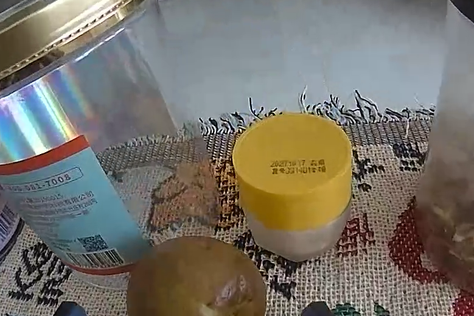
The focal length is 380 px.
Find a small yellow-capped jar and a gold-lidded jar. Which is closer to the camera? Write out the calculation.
Small yellow-capped jar: pixel (293, 184), depth ≈ 12.3 cm
Gold-lidded jar: pixel (52, 133), depth ≈ 10.2 cm
Depths: 10.2 < 12.3
Closer to the camera: gold-lidded jar
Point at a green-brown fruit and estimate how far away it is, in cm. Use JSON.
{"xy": [197, 304], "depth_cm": 11.0}
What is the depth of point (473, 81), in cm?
8.4
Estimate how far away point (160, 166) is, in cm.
13.1
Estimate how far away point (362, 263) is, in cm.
14.4
